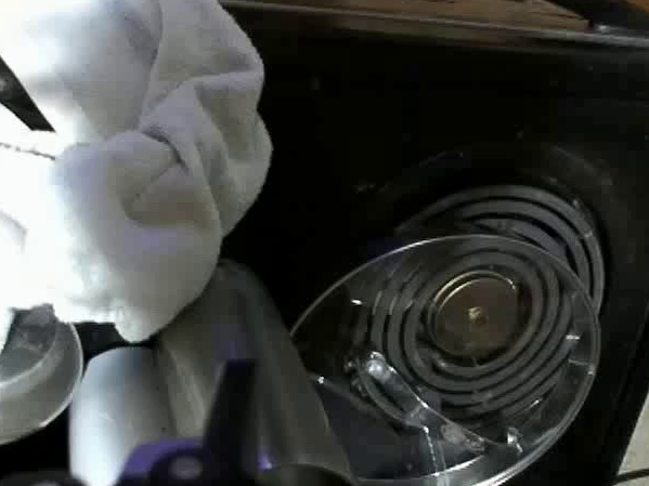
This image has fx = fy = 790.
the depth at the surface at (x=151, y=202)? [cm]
I'd say 38.4 cm.
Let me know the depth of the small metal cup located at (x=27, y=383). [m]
Close to 0.445 m.
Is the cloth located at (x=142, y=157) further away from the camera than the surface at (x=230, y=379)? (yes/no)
Yes.
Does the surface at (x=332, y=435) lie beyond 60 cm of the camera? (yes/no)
No.
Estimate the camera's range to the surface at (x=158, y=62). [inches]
Somewhere near 15.7 in.
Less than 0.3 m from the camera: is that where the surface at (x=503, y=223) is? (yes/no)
No.
